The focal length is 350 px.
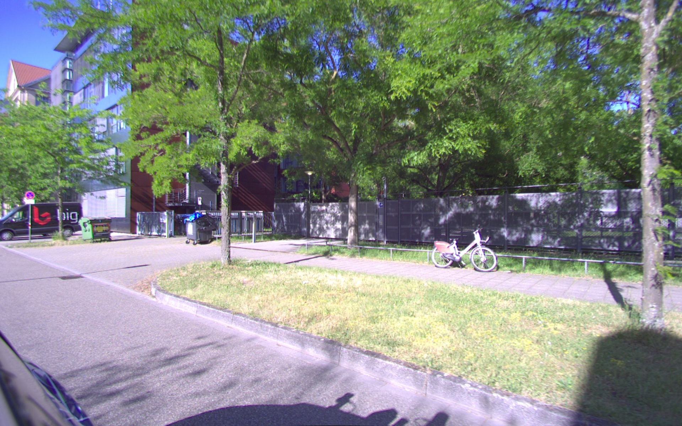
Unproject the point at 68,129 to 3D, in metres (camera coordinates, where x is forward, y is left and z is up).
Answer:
(19.35, 14.61, 4.37)

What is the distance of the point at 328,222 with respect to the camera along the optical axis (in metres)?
21.0

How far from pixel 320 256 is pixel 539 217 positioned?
861 centimetres

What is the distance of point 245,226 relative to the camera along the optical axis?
1060 inches

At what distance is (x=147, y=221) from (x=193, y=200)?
13.3 feet

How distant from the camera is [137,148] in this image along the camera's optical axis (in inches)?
661

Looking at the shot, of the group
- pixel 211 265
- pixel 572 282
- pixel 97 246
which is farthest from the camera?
pixel 97 246

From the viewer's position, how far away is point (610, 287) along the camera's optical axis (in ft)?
22.4

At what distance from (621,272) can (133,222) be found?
27.9 metres

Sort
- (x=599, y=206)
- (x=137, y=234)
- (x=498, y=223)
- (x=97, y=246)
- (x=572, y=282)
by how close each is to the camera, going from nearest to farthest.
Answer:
(x=572, y=282)
(x=599, y=206)
(x=498, y=223)
(x=97, y=246)
(x=137, y=234)

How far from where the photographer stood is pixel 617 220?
12.2 meters

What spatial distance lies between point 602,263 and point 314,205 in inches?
607

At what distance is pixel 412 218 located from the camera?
17.3 m

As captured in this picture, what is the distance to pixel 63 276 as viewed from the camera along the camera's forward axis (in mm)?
9256

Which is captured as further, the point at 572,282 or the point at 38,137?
the point at 38,137

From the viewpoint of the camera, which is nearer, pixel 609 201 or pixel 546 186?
pixel 609 201

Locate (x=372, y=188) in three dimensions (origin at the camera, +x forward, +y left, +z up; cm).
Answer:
(4082, -425, 257)

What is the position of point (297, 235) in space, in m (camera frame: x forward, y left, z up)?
(22.23, 2.37, -1.45)

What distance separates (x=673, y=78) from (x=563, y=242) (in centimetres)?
1114

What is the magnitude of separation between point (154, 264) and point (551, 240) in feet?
46.7

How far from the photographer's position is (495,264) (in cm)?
934

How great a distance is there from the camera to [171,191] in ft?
52.8
